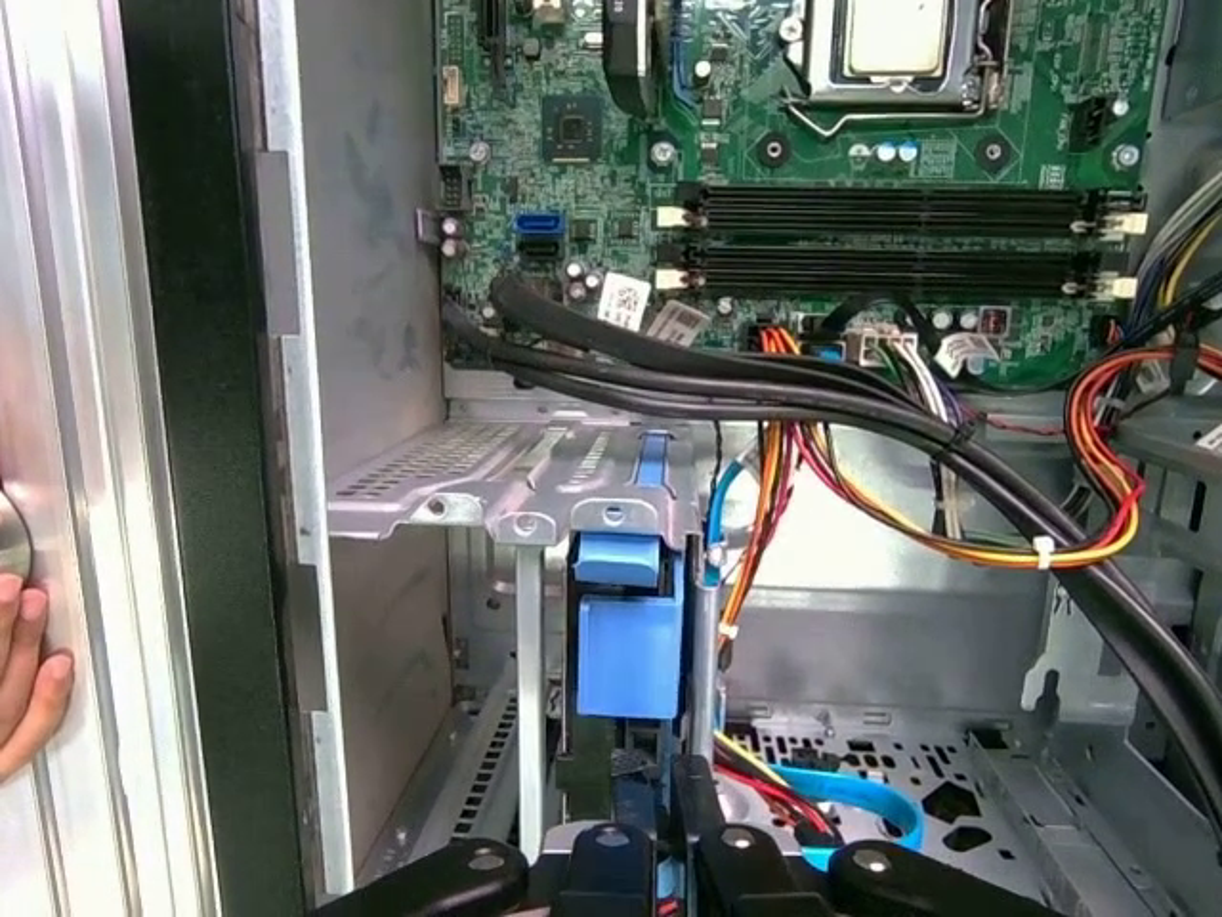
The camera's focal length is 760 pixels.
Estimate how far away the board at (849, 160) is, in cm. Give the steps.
True size ≈ 24.3 cm
Edge pixels: (442, 160), (1138, 160)
Size in pixels = 1138 - 442 = 696 px
Depth = focal length × true size / size in pixels = 760 × 24.3 / 696 = 26.5 cm
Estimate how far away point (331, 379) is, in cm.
20.5
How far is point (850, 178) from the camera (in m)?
0.265
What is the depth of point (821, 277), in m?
0.268
